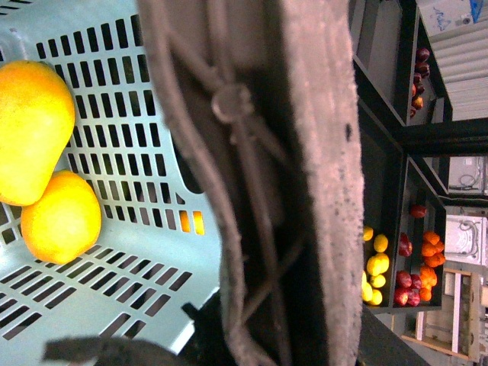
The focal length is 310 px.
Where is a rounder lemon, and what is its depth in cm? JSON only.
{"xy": [61, 218], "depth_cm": 25.1}
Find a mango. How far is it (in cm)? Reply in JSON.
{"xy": [30, 130], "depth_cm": 21.9}
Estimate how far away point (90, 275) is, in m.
0.263
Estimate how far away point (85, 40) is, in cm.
24.0
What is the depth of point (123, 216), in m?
0.299
